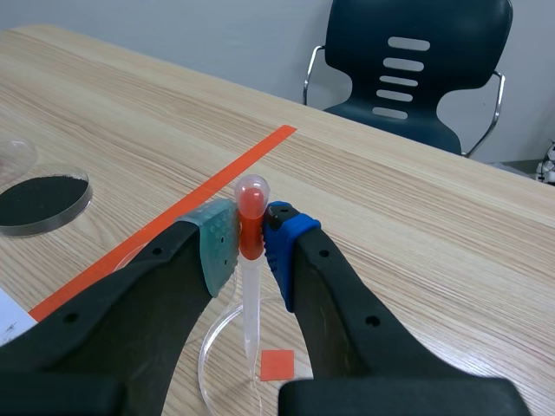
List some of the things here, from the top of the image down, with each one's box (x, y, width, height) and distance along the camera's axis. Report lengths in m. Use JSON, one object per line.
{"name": "dark blue chair", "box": [304, 0, 209, 157], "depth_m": 0.937}
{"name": "orange tape strip", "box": [29, 126, 268, 195], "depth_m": 0.262}
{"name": "clear petri dish", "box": [0, 139, 37, 47], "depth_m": 0.362}
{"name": "petri dish with black powder", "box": [0, 165, 93, 72], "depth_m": 0.312}
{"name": "clear petri dish", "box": [114, 243, 123, 102], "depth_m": 0.242}
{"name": "white paper", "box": [0, 289, 36, 58], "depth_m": 0.226}
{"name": "clear petri dish", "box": [198, 296, 114, 120], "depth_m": 0.201}
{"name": "orange square", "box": [260, 350, 34, 31], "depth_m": 0.212}

